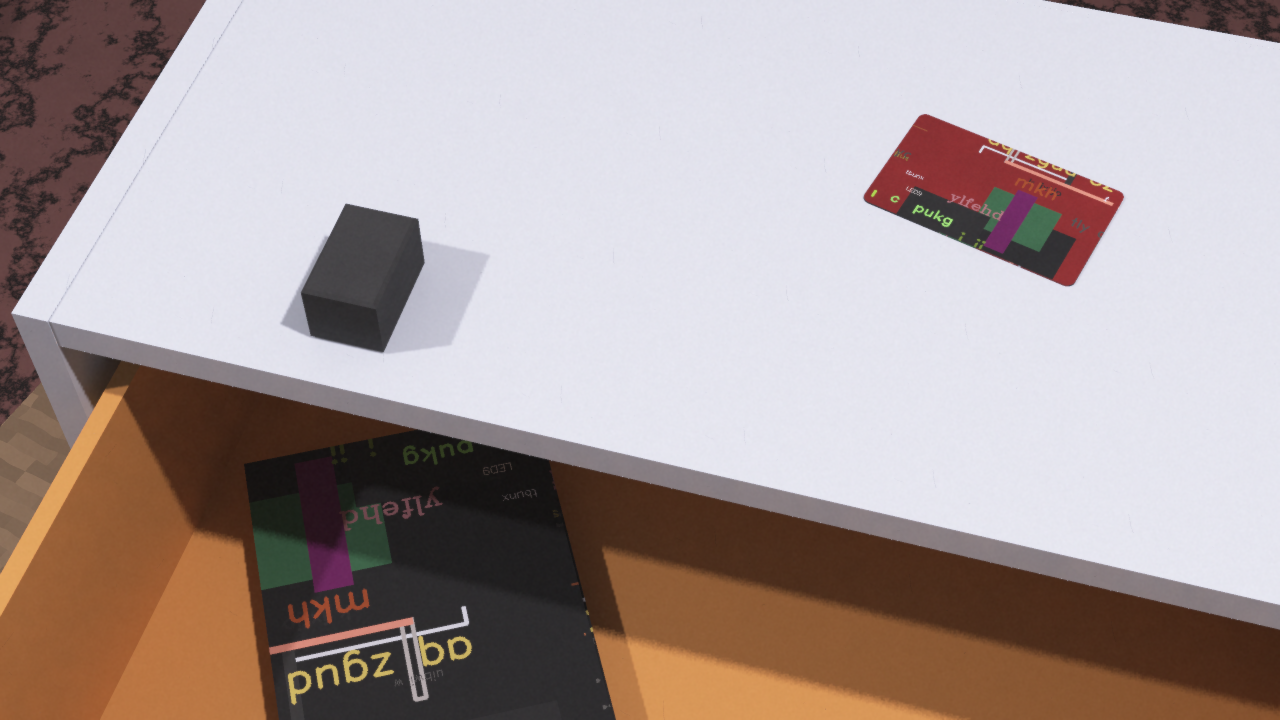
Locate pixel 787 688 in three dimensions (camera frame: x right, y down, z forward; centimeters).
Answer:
(6.0, 13.4, 74.9)

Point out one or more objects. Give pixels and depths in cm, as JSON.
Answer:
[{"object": "block", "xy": [363, 277], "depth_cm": 64.1}]

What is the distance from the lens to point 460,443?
0.801 metres

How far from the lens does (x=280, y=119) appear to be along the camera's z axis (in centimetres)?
72.5

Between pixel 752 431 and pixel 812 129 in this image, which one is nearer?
pixel 752 431

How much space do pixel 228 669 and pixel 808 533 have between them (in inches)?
9.88

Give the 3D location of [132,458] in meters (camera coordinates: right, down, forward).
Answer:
(-0.199, 0.039, 0.718)

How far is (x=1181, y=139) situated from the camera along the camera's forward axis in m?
0.718

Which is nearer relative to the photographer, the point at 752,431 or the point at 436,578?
the point at 752,431

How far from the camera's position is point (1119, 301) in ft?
2.193

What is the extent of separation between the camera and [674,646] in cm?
76.1

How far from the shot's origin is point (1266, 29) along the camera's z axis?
2.509 metres

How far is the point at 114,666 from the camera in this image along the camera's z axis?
744 mm

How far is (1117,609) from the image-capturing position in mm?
771

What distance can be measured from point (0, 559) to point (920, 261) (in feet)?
2.422

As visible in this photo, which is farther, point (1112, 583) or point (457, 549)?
point (457, 549)

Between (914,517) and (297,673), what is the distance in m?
0.269

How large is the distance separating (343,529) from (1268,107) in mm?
415
